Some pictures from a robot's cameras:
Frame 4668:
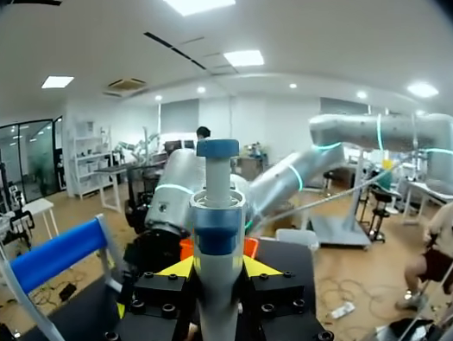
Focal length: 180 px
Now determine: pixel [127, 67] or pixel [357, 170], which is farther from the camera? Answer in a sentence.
Given pixel [127, 67] and pixel [357, 170], the farther one from the lens is pixel [127, 67].

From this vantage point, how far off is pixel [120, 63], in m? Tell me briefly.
The camera is separated from pixel [120, 63] by 2.4 m.

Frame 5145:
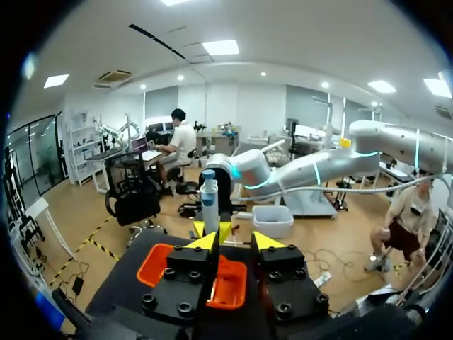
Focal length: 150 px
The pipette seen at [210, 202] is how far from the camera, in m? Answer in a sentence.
Relative to the camera, the pipette seen at [210, 202] sits at a depth of 0.2 m.

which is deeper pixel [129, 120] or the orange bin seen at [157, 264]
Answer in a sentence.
Given pixel [129, 120] and the orange bin seen at [157, 264], the farther one from the lens is pixel [129, 120].

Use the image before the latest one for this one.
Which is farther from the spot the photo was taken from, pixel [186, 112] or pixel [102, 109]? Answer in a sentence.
From the camera's viewpoint, the farther of pixel [186, 112] and pixel [102, 109] is pixel [186, 112].

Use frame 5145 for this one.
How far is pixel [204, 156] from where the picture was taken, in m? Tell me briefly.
The camera's distance to pixel [204, 156] comes out to 3.7 m.

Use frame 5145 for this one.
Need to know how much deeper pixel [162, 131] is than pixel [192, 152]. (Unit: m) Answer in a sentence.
Pixel [162, 131] is farther from the camera than pixel [192, 152] by 2.7 m.

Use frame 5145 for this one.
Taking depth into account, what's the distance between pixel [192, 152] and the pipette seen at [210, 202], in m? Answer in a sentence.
From pixel [192, 152] to the pipette seen at [210, 202] it is 2.3 m.

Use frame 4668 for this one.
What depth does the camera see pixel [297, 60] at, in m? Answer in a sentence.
From where the picture was taken, pixel [297, 60] is about 2.7 m away.

